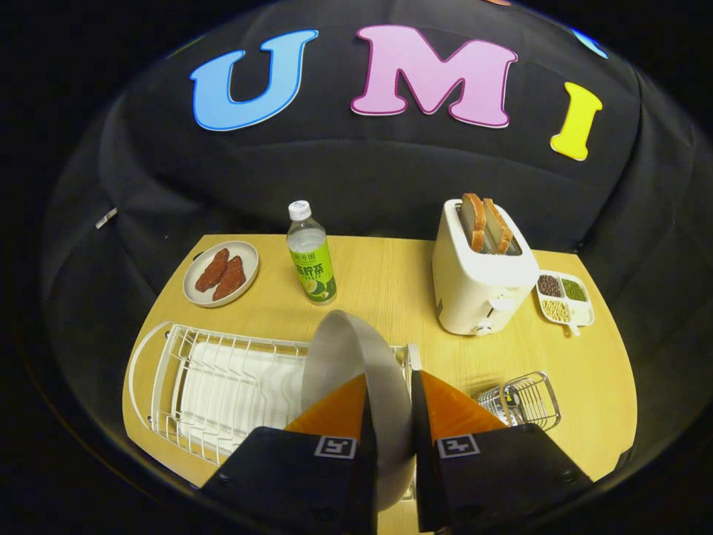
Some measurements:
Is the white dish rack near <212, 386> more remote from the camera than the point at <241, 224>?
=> nope
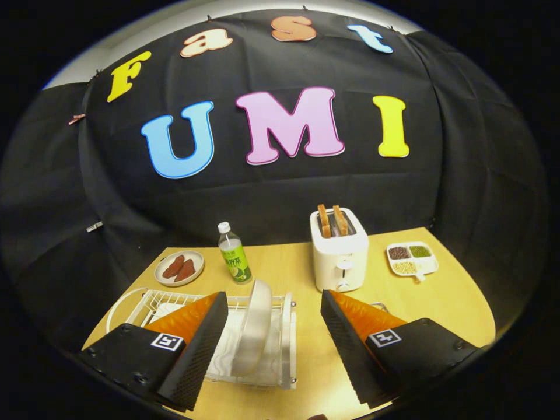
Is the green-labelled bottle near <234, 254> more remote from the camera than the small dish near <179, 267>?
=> nope
